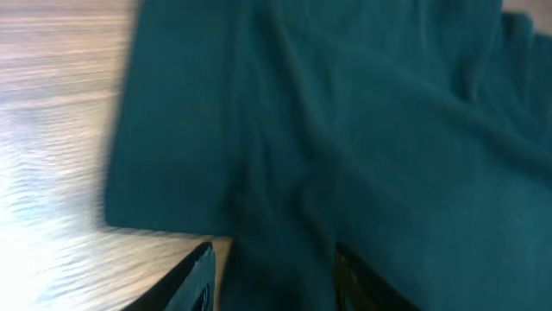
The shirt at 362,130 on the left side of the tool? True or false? false
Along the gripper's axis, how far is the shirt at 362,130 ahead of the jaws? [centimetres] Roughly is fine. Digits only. 10
